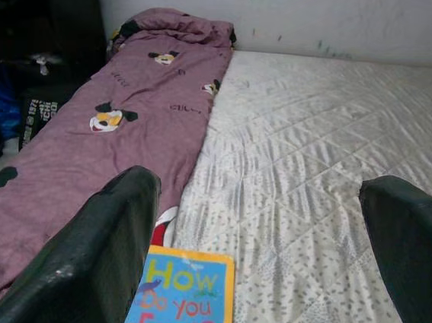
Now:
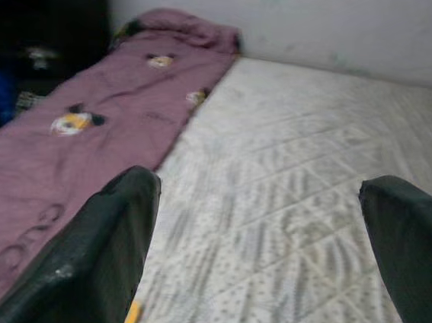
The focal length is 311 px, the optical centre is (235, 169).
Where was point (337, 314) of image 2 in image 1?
hidden
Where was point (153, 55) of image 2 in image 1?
[156, 54]
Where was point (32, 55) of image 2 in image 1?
[38, 62]
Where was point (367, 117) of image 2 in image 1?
[362, 94]
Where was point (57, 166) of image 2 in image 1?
[112, 159]
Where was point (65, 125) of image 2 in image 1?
[101, 123]
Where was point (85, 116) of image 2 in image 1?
[116, 114]
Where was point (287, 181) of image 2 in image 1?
[314, 152]
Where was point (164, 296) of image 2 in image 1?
[249, 250]
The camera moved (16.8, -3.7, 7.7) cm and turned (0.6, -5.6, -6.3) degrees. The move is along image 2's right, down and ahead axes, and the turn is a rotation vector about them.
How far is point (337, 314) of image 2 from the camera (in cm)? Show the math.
In image 1: hidden, so can't triangulate
Estimated depth ≈ 46.4 cm
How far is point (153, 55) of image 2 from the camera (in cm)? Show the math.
In image 1: (156, 54)
Lens distortion: small
Corrected for the turn = (156, 54) rotated by (-0.6, 5.6, 6.3) degrees = (200, 54)
Disparity in x = 200 - 153 = 47 px
Pixels from centre = 200 - 235 = -35 px
Depth = (focal length · move right - pixels from centre · move ahead) / disparity = (311 · 16.8 - (-35) · 7.7) / 47 = (5224.8 - (-269.5)) / 47 = 5494.3 / 47 = 116.9 cm
